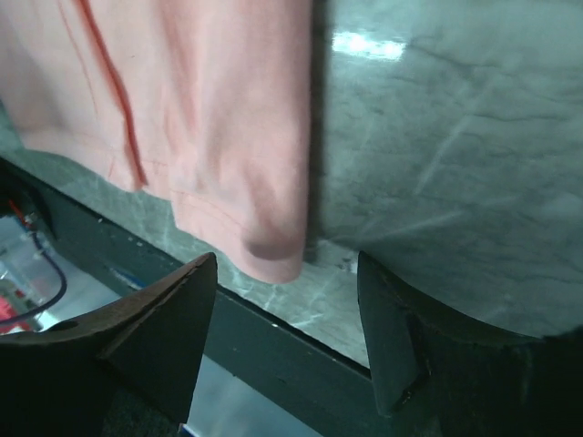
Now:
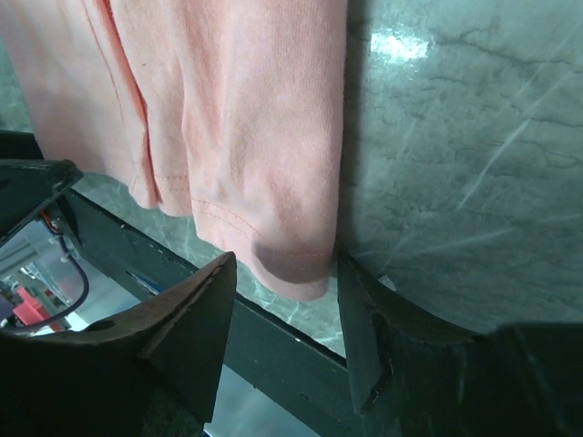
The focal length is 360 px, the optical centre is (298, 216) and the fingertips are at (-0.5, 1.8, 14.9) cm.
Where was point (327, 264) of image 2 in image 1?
[299, 249]
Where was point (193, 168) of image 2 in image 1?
[171, 161]
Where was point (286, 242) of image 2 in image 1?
[261, 229]
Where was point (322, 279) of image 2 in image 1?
[296, 264]
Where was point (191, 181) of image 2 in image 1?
[170, 173]
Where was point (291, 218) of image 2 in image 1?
[265, 205]
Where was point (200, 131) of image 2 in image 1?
[178, 125]
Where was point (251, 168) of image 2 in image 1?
[227, 159]
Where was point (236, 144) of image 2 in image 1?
[212, 136]
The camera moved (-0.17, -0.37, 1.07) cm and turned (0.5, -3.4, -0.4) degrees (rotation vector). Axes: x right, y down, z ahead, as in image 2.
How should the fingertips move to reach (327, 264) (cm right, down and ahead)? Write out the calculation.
Match in image 1: (299, 249)
Lens distortion: small
Corrected for the turn = (299, 249) rotated by (-0.5, 3.4, 0.4) degrees = (320, 252)
Parallax in y = 252 - 264 = -12 px
Pixels from centre = 252 - 216 = 36 px
Depth = (focal length · move down - pixels from centre · move ahead) / parallax = (360 · (-0.37) - 36 · 1.07) / (-12) = (-133.2 - 38.52) / (-12) = -171.72 / (-12) = 14.3 cm
Right of the camera = (x - centre x) · depth / focal length = (327 - 298) · 14.3 / 360 = 1.2 cm
Down from the camera = (y - centre y) · depth / focal length = (264 - 216) · 14.3 / 360 = 1.9 cm
Offset = (right, down, depth) - fingertips = (1.2, 1.9, 14.3) - (-0.5, 1.8, 14.9) = (1.7, 0.1, -0.6) cm
Between the fingers? yes
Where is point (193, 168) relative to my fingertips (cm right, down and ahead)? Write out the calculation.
Match in image 1: (171, 161)
Lens distortion: small
Corrected for the turn = (171, 161) rotated by (-0.5, 3.4, 0.4) degrees = (195, 164)
Parallax in y = 164 - 168 = -4 px, too small to triangulate
Depth by eye ≈ 16.6 cm
Right of the camera = (x - centre x) · depth / focal length = (193 - 298) · 16.6 / 360 = -4.8 cm
Down from the camera = (y - centre y) · depth / focal length = (168 - 216) · 16.6 / 360 = -2.2 cm
Offset = (right, down, depth) - fingertips = (-4.8, -2.2, 16.6) - (-0.5, 1.8, 14.9) = (-4.3, -4.0, 1.7) cm
Between the fingers? no
